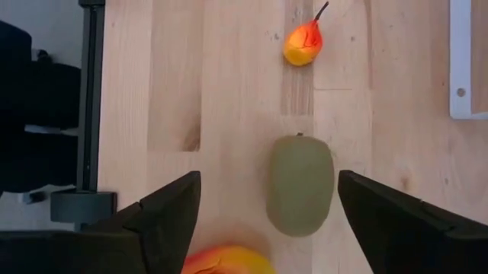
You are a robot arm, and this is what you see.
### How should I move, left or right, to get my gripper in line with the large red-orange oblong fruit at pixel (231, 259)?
left

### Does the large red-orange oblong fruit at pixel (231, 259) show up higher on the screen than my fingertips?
no

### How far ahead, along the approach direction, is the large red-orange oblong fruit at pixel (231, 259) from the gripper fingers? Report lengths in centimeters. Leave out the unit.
3.5

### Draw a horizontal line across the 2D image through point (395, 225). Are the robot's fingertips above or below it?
above

